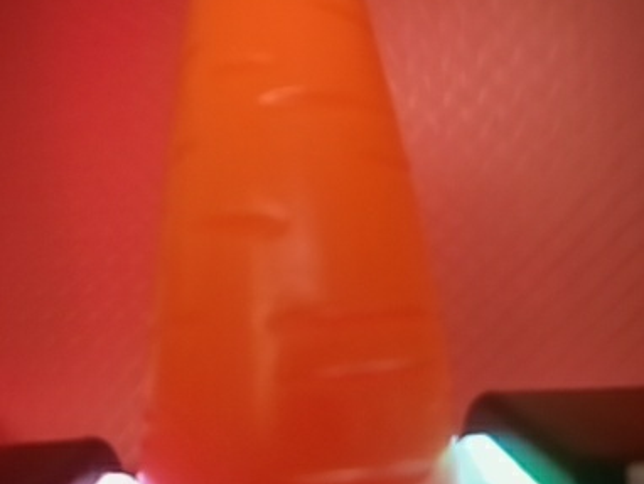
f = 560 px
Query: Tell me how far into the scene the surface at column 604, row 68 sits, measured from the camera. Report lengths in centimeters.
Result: 19
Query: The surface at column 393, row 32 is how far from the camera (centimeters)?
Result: 20
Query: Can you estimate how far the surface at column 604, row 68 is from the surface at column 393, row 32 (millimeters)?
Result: 74
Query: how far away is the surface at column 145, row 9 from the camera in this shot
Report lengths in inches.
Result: 8
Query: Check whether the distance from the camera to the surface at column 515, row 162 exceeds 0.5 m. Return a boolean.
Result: False
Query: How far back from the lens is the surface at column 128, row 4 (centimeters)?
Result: 21
